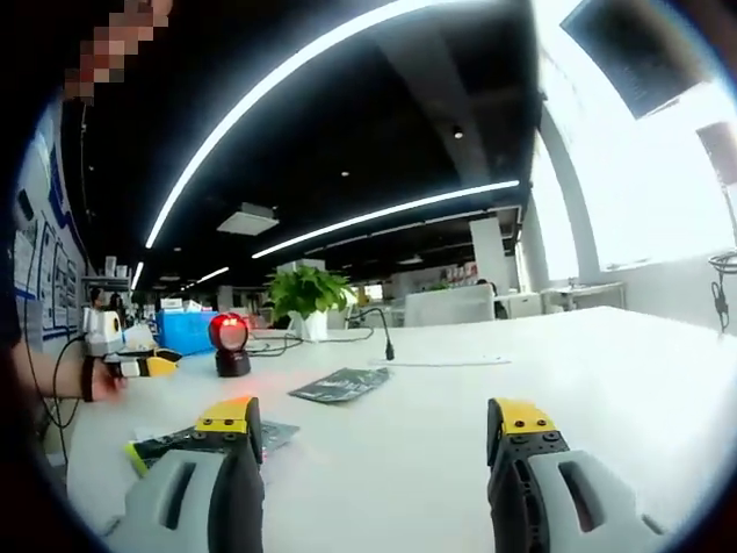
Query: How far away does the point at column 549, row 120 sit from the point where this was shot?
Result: Its depth is about 161.2 centimetres.
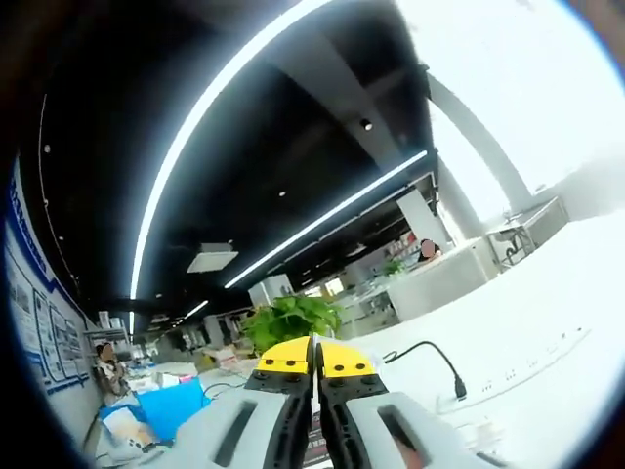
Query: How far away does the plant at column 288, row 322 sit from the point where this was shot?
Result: Its depth is about 63.0 centimetres.
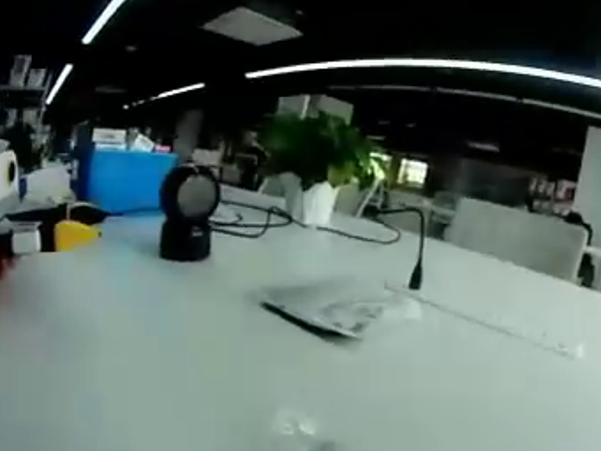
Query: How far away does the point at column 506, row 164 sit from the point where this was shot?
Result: Its depth is about 482.5 centimetres.
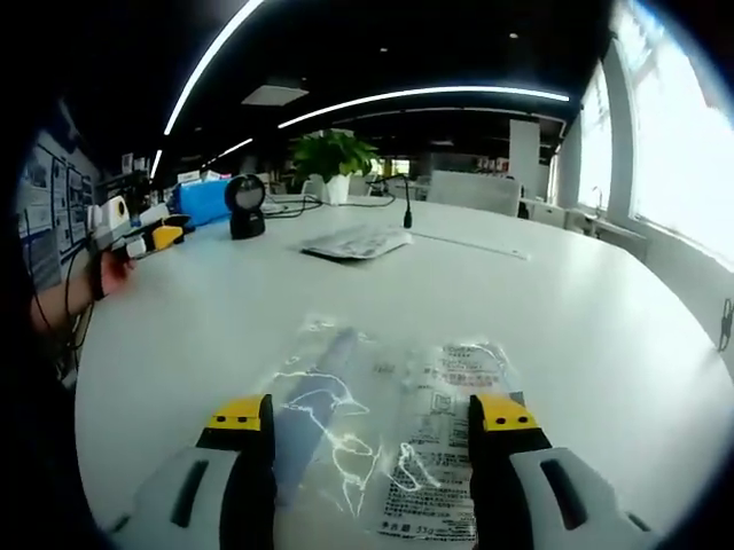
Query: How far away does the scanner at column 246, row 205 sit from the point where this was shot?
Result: Its depth is about 42.9 centimetres.
